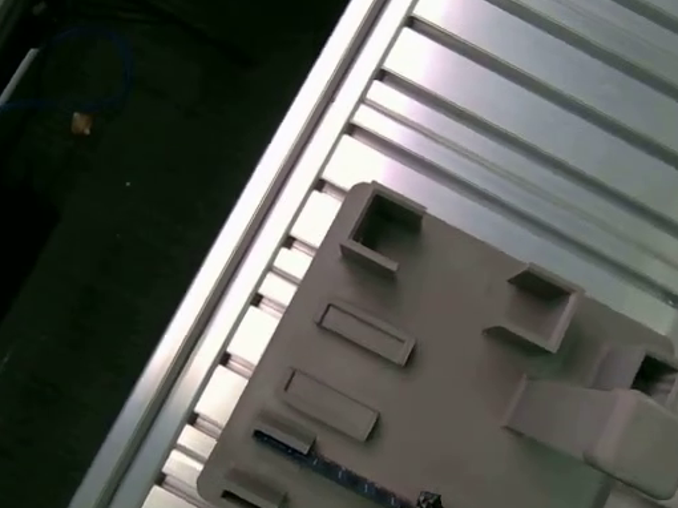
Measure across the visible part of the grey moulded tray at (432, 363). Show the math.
Real size ≈ 21.4 cm
Edges: (274, 337), (599, 504)
Apparent size = √((599 - 274)² + (504 - 337)²) = 365 px
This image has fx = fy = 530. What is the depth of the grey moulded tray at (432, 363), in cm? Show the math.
Distance = focal length · real size / apparent size = 530 · 21.4 / 365 = 31.1 cm
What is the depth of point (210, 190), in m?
1.122
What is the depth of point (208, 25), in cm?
115.2
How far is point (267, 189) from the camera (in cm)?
31.8
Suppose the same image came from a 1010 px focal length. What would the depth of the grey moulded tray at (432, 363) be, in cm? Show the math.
Distance = focal length · real size / apparent size = 1010 · 21.4 / 365 = 59.2 cm
